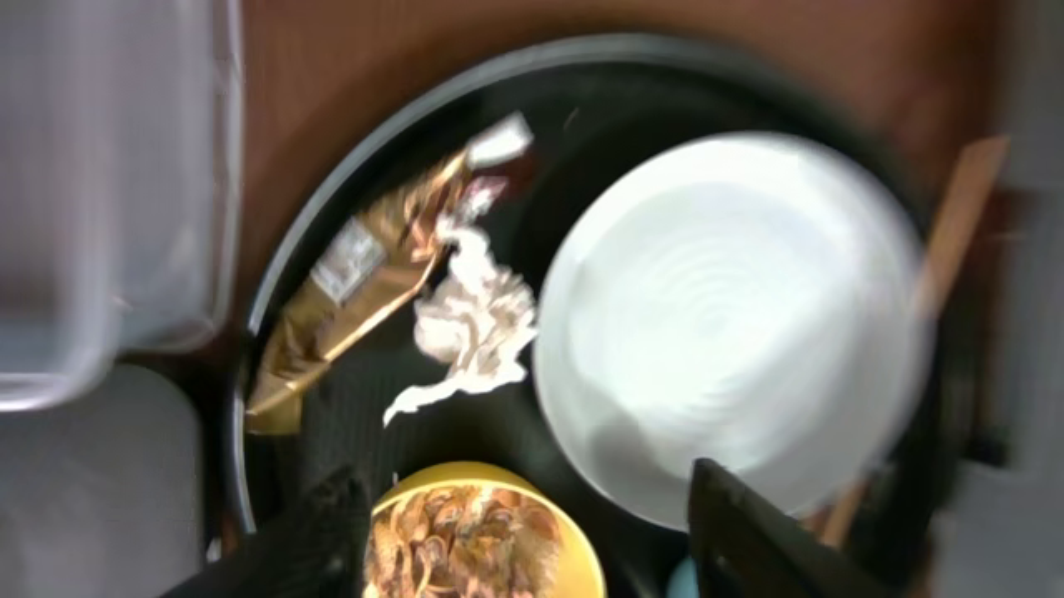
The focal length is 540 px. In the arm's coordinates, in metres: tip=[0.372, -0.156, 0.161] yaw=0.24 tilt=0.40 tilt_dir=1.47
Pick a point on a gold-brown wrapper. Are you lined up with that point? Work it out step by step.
Gold-brown wrapper: pixel (363, 286)
Going straight down, the gripper lands at: (486, 355)
Offset right in the picture ≈ -0.051 m
Offset up in the picture ≈ 0.028 m
Picture right, in the arm's axes = (cos(yaw), sin(yaw)) = (cos(0.24), sin(0.24)) = (0.971, 0.238)
Picture up, in the arm's axes = (-sin(yaw), cos(yaw)) = (-0.238, 0.971)
Move = offset right · picture right + offset up · picture up = -0.051 · (0.971, 0.238) + 0.028 · (-0.238, 0.971) = (-0.056, 0.015) m
New position = tip + move = (0.372, -0.156) + (-0.056, 0.015) = (0.316, -0.141) m
Length of the move = √((-0.056)² + 0.015²) = 0.058 m
Lined up (within 0.02 m)? 0.058 ≥ 0.02, so no
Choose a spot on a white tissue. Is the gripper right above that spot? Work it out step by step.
White tissue: pixel (474, 324)
Going straight down, the gripper lands at: (486, 355)
Offset right in the picture ≈ -0.005 m
Offset up in the picture ≈ 0.013 m
Picture right, in the arm's axes = (cos(yaw), sin(yaw)) = (cos(0.24), sin(0.24)) = (0.971, 0.238)
Picture up, in the arm's axes = (-sin(yaw), cos(yaw)) = (-0.238, 0.971)
Move = offset right · picture right + offset up · picture up = -0.005 · (0.971, 0.238) + 0.013 · (-0.238, 0.971) = (-0.008, 0.011) m
New position = tip + move = (0.372, -0.156) + (-0.008, 0.011) = (0.364, -0.145) m
Length of the move = √((-0.008)² + 0.011²) = 0.014 m
Lined up (within 0.02 m)? 0.014 < 0.02, so yes
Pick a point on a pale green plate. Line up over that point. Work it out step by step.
Pale green plate: pixel (732, 324)
Going straight down, the gripper lands at: (486, 355)
Offset right in the picture ≈ 0.122 m
Offset up in the picture ≈ 0.008 m
Picture right, in the arm's axes = (cos(yaw), sin(yaw)) = (cos(0.24), sin(0.24)) = (0.971, 0.238)
Picture up, in the arm's axes = (-sin(yaw), cos(yaw)) = (-0.238, 0.971)
Move = offset right · picture right + offset up · picture up = 0.122 · (0.971, 0.238) + 0.008 · (-0.238, 0.971) = (0.117, 0.037) m
New position = tip + move = (0.372, -0.156) + (0.117, 0.037) = (0.489, -0.119) m
Length of the move = √(0.117² + 0.037²) = 0.123 m
Lined up before the move (within 0.02 m)? 0.123 ≥ 0.02, so no
